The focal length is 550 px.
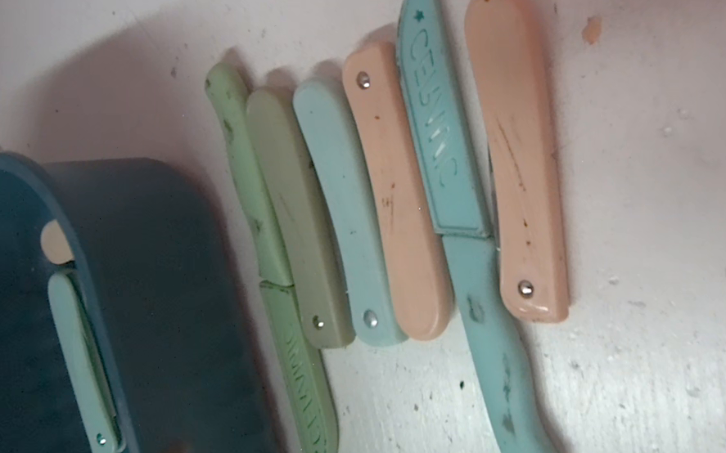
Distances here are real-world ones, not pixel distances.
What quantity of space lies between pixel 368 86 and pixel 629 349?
0.121m

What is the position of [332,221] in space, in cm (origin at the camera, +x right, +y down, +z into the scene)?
(-1.0, -0.3, 22.5)

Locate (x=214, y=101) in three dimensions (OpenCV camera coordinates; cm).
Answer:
(-5.9, -5.0, 24.5)

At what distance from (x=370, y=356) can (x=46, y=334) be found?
0.211m

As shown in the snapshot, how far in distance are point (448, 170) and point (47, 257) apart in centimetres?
26.1

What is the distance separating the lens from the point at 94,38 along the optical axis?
0.988ft

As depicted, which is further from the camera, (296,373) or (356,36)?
(296,373)

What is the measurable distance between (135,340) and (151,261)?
0.029 metres

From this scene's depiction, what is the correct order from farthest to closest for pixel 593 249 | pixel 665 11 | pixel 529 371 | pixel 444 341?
1. pixel 444 341
2. pixel 529 371
3. pixel 593 249
4. pixel 665 11

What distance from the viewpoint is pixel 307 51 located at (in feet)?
0.728

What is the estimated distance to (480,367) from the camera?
0.635 feet

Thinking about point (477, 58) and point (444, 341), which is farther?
point (444, 341)

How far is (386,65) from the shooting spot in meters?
0.192

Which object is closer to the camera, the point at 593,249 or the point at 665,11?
the point at 665,11

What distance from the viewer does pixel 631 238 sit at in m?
0.160

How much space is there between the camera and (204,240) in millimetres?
262

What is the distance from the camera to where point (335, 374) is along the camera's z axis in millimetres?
247

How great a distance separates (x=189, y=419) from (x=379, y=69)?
5.65 inches

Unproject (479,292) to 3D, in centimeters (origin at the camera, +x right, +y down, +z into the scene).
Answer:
(4.1, 2.1, 18.8)

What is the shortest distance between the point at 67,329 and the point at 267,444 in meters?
0.148

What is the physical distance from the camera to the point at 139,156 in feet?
0.973

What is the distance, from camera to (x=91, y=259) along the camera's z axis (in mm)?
219

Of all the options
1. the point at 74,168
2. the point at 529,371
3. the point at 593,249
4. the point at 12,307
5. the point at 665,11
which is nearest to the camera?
the point at 665,11
